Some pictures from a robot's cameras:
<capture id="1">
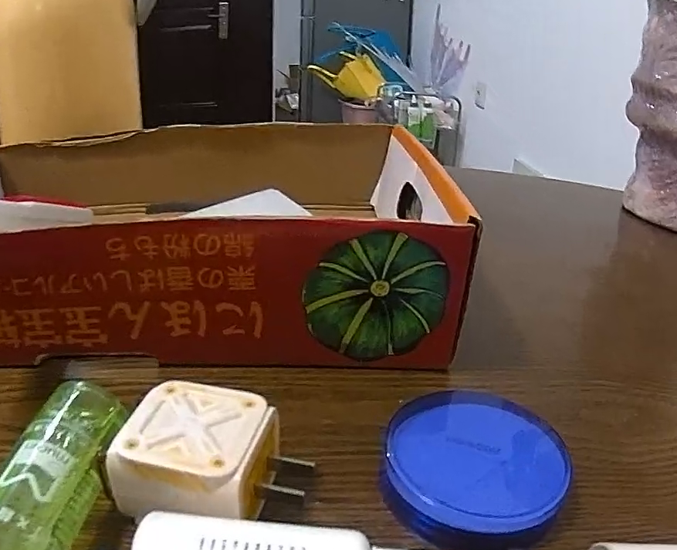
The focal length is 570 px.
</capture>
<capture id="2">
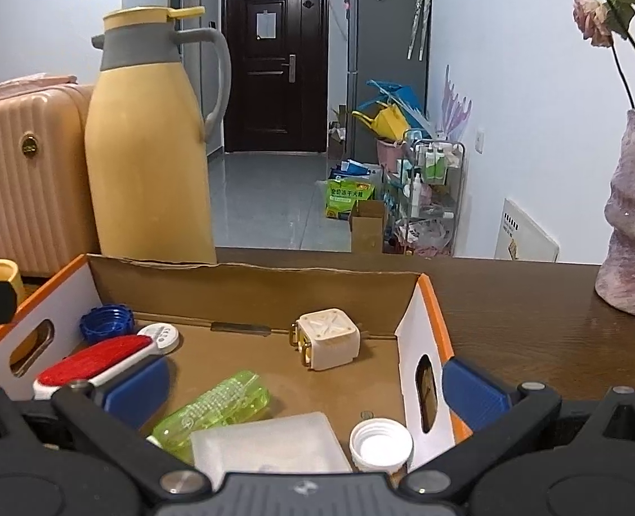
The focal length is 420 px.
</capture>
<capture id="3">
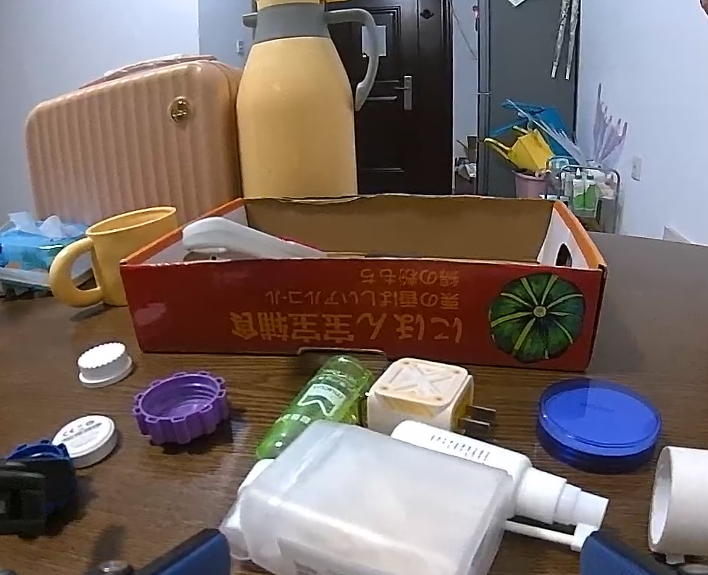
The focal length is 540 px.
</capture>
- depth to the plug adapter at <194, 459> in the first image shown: 5.9 inches.
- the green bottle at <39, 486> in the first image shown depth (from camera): 5.4 inches.
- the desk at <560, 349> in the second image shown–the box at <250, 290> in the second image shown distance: 12.3 inches.
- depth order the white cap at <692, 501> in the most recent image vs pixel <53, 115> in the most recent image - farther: Pixel <53, 115> in the most recent image.
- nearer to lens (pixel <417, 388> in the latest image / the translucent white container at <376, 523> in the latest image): The translucent white container at <376, 523> in the latest image.
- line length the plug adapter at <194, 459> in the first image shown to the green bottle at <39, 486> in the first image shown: 1.8 inches.
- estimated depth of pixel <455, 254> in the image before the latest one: 80.0 inches.
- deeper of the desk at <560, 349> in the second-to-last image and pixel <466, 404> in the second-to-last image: The desk at <560, 349> in the second-to-last image.
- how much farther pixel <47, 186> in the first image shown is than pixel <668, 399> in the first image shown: 7.0 inches.
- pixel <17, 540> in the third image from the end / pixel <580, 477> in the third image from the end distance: 7.6 inches.
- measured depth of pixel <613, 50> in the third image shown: 79.4 inches.
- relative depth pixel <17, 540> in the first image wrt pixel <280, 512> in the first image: -1.9 inches.
